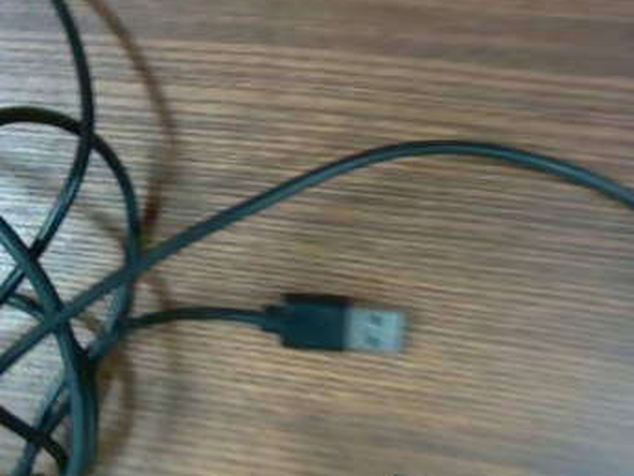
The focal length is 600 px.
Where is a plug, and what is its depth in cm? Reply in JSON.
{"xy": [323, 323], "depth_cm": 15.4}
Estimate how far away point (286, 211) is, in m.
0.159
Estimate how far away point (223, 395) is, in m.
0.161
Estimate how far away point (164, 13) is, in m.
0.163
